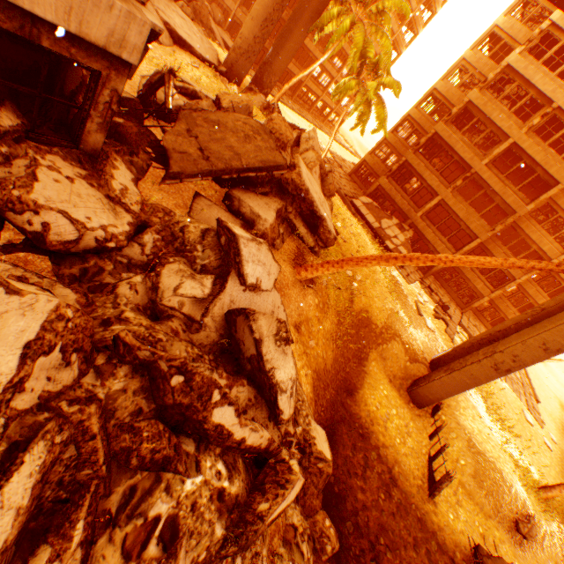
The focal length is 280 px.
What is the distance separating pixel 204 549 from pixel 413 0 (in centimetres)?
5580

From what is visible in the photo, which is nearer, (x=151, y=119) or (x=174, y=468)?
(x=174, y=468)

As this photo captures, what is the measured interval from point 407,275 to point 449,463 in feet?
45.9

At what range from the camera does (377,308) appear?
15.8 m

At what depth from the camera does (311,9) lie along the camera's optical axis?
18797mm

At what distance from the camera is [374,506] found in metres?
9.10

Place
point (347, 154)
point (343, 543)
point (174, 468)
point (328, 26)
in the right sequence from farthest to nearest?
point (347, 154) > point (328, 26) > point (343, 543) > point (174, 468)

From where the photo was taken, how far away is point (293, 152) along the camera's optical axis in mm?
15930

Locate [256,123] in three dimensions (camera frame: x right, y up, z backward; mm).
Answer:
(-842, 5123, -9133)

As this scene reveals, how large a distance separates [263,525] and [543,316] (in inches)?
664

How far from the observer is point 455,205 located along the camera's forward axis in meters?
24.3

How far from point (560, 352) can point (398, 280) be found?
34.7ft

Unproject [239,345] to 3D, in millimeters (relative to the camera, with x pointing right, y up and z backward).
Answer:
(-813, -1199, -5367)

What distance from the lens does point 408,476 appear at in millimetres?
11617

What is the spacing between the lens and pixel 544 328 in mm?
12000

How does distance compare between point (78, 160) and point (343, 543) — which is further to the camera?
point (343, 543)

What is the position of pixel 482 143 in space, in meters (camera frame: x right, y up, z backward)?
(21.71, 15.03, -30.53)

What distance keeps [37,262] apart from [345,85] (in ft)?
71.9

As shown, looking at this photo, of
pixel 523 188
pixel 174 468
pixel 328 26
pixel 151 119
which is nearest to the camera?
pixel 174 468

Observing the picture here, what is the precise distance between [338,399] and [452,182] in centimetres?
2244

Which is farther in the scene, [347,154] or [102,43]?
[347,154]

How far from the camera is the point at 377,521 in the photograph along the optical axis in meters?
8.77

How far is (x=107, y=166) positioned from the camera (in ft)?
18.9
